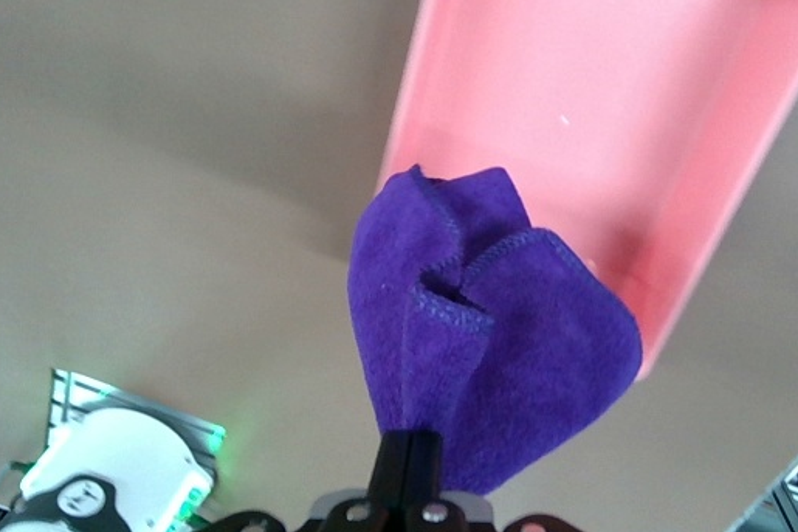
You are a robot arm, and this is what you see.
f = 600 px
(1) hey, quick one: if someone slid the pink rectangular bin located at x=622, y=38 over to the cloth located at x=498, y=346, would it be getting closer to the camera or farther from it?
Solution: closer
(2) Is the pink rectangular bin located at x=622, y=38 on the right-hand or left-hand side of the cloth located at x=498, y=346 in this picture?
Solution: right
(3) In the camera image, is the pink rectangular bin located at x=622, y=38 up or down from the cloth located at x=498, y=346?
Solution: up
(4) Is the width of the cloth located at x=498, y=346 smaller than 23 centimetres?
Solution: yep
